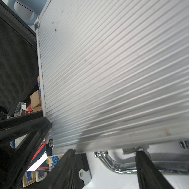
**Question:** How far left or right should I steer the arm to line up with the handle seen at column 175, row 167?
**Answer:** 6.7 centimeters to the right

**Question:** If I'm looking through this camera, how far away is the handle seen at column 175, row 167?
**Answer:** 10.1 centimeters

